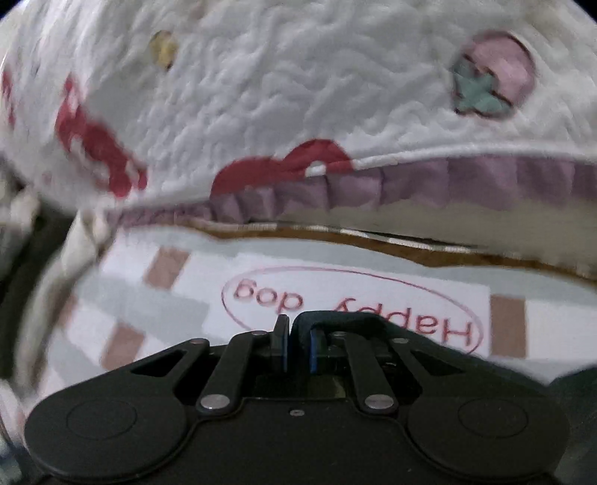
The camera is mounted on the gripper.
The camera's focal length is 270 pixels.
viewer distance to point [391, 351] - 82 mm
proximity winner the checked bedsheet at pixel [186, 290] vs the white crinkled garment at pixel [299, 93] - the white crinkled garment
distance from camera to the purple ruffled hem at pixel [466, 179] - 190 mm
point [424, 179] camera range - 210 mm
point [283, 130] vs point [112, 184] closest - point [283, 130]
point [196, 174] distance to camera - 308 mm
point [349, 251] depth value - 293 mm
